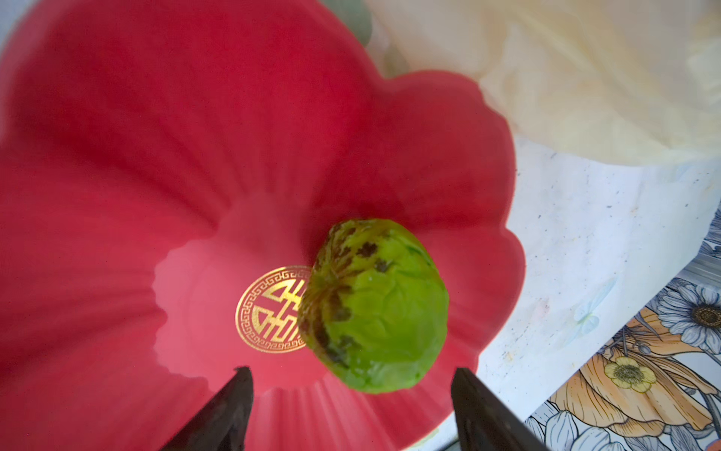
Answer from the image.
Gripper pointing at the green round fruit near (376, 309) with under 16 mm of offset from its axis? No
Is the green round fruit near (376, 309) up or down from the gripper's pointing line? Up
